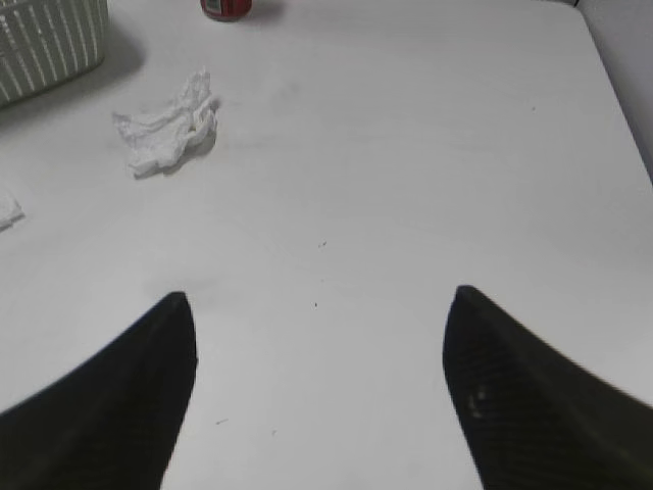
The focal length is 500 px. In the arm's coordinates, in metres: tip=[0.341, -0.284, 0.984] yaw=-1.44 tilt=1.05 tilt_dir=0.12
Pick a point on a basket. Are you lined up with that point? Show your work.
Basket: at (51, 38)
Where the gripper would land if it went straight down: (311, 478)
Offset right in the image ≈ -0.219 m
Offset up in the image ≈ 0.333 m
Image right, in the arm's axes = (cos(yaw), sin(yaw)) = (cos(-1.44), sin(-1.44)) = (0.130, -0.991)
Image up, in the arm's axes = (-sin(yaw), cos(yaw)) = (0.991, 0.130)
Move = offset right * image right + offset up * image up = -0.219 * (0.130, -0.991) + 0.333 * (0.991, 0.130) = (0.302, 0.260) m
New position = tip + move = (0.341, -0.284) + (0.302, 0.260) = (0.643, -0.024) m
Length of the move = sqrt(0.302^2 + 0.260^2) = 0.399 m
Lined up (within 0.02 m)? 0.399 >= 0.02, so no
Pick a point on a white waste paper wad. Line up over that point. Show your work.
White waste paper wad: at (157, 137)
Where the gripper would land if it went straight down: (311, 478)
Offset right in the image ≈ -0.129 m
Offset up in the image ≈ 0.261 m
Image right, in the arm's axes = (cos(yaw), sin(yaw)) = (cos(-1.44), sin(-1.44)) = (0.130, -0.991)
Image up, in the arm's axes = (-sin(yaw), cos(yaw)) = (0.991, 0.130)
Move = offset right * image right + offset up * image up = -0.129 * (0.130, -0.991) + 0.261 * (0.991, 0.130) = (0.242, 0.162) m
New position = tip + move = (0.341, -0.284) + (0.242, 0.162) = (0.583, -0.122) m
Length of the move = sqrt(0.242^2 + 0.162^2) = 0.291 m
Already lined up (within 0.02 m)? 0.291 >= 0.02, so no
